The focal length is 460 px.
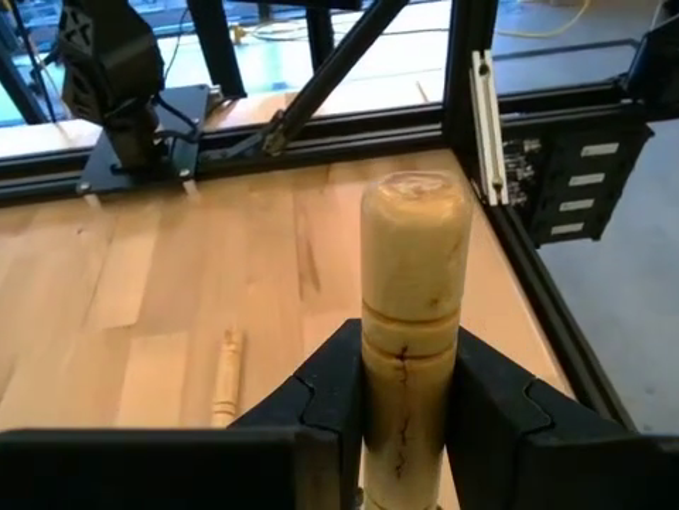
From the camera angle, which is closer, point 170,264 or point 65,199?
point 170,264

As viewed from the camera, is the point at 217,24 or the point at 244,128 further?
the point at 217,24

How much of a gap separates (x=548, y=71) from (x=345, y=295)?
241.5 cm

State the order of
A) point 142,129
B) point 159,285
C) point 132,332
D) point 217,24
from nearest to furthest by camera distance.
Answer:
point 132,332
point 159,285
point 142,129
point 217,24

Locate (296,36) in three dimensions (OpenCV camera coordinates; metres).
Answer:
(-0.267, -1.357, 2.856)

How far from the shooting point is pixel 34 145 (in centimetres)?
58.8

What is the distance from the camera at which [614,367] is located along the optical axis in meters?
1.157

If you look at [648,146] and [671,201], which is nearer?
[671,201]

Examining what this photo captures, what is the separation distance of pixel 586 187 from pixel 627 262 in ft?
3.285

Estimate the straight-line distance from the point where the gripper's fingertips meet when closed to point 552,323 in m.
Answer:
0.297

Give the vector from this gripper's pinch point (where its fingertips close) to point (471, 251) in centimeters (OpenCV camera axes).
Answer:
(11.0, -2.3, 31.5)

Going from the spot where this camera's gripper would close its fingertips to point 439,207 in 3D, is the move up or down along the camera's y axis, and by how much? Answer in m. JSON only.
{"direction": "up", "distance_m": 0.027}

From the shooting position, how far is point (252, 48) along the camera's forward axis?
109.51 inches

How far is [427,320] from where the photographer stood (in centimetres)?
7.2

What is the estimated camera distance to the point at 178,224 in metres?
0.480

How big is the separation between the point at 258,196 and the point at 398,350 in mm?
444

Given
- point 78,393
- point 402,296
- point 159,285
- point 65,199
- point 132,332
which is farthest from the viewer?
point 65,199

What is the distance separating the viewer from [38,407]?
35.0 cm

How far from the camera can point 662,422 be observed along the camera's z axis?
1.051 metres

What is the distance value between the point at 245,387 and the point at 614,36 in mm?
3069

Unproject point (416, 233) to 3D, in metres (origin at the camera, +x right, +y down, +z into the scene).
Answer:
(0.011, -0.003, 0.065)

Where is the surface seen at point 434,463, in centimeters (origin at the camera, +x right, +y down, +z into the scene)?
(1.8, 4.0, 8.7)

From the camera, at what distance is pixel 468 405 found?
7.4 cm

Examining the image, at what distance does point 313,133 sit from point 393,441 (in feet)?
1.648

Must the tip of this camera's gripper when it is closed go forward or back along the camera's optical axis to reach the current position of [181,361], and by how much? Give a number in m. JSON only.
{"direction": "forward", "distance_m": 0.257}

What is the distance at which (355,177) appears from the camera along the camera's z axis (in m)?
0.510

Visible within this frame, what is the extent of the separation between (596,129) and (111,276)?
55.2 centimetres
